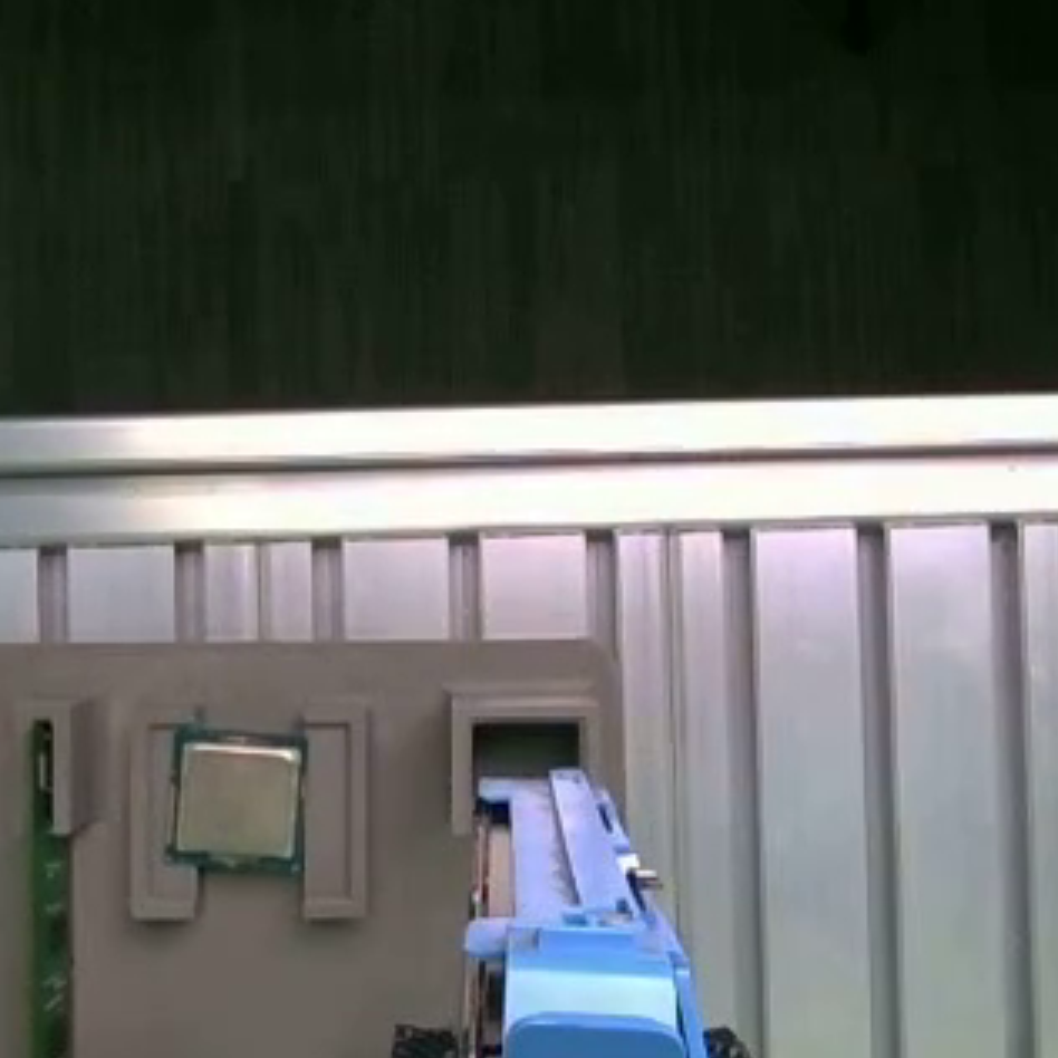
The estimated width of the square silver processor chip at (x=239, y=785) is 3.4 centimetres.
